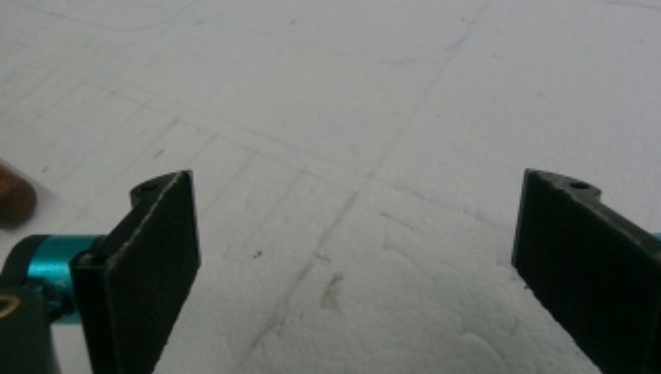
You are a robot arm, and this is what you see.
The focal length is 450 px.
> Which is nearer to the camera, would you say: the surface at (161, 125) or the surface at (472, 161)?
surface at (472, 161)
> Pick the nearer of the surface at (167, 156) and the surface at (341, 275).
surface at (341, 275)
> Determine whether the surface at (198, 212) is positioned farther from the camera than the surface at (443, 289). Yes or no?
yes
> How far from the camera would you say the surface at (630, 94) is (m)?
0.153
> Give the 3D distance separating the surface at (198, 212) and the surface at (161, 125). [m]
0.048
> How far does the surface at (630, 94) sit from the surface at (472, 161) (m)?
0.060
